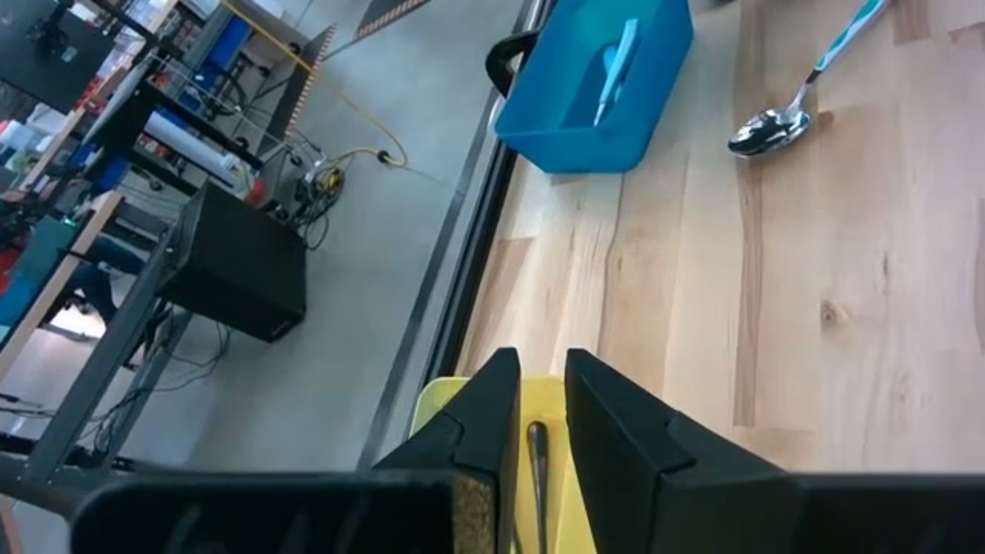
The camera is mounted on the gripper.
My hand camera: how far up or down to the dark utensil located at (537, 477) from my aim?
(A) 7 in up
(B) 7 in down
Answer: (B) 7 in down
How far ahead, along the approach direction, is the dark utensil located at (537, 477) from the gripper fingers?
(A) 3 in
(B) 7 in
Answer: (B) 7 in
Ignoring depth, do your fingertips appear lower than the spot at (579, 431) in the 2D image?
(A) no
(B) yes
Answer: (A) no
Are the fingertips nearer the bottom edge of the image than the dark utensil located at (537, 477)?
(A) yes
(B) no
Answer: (B) no
